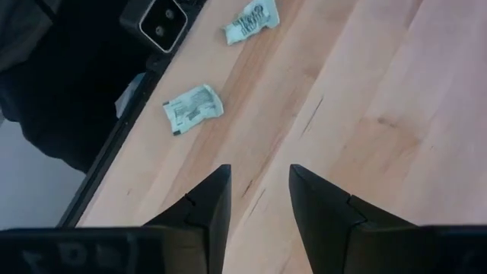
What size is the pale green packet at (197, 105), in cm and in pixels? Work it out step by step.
Actual size ≈ 4.9 cm
Edges: (169, 119), (218, 96)
Size in pixels = √((218 − 169)² + (119 − 96)²) = 54 px
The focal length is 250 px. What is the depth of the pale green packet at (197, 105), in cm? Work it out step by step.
Distance = focal length × actual size / size in pixels = 250 × 4.9 / 54 = 22.7 cm
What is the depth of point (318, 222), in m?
0.08
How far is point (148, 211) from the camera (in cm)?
22.1
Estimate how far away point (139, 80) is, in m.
0.26
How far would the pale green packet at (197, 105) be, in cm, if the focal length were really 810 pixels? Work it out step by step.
Distance = focal length × actual size / size in pixels = 810 × 4.9 / 54 = 73.5 cm
